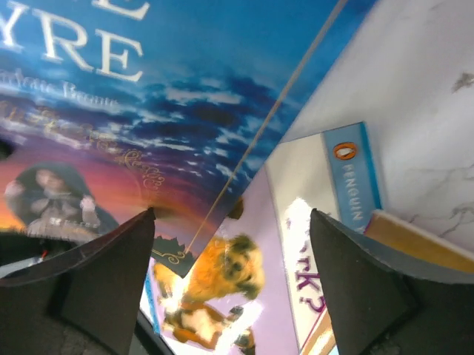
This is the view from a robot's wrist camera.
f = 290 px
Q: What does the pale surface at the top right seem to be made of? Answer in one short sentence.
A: It looks like white marble with grey veins, or something made to look like it.
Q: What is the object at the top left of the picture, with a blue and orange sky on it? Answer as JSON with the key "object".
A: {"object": "book"}
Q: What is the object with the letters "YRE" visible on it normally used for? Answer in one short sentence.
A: It is normally used for reading.
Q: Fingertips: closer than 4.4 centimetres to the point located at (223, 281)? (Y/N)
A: N.
